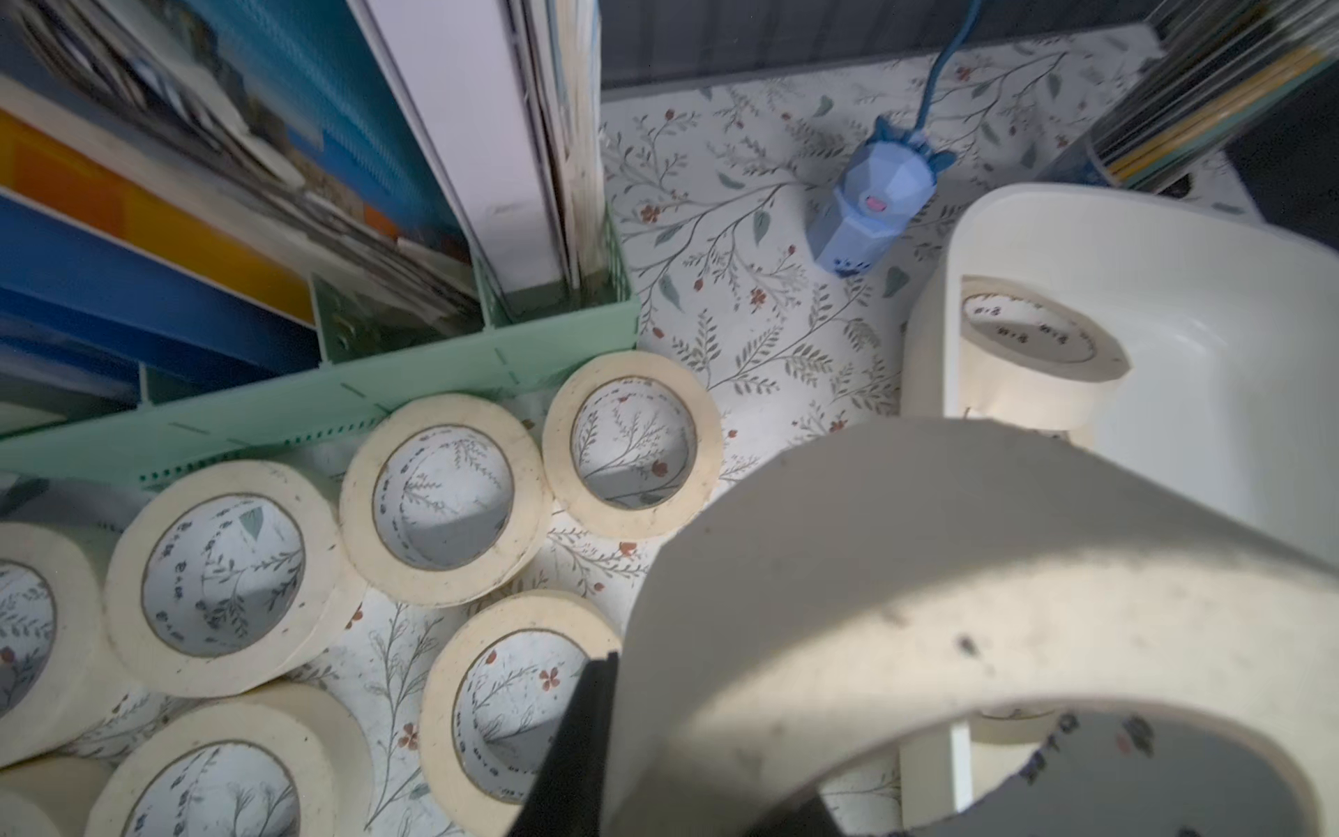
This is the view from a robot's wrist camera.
- What's the distance to the art tape roll @ (634, 446) from the camera position? Report lengths in m. Answer in a sentence.
- Looking through the camera, the art tape roll @ (634, 446) is about 0.329 metres away.
- Can you estimate how wide the art tape roll @ (634, 446) actually is? Report lengths in m. Answer in a sentence.
- The breadth of the art tape roll @ (634, 446) is about 0.112 metres.
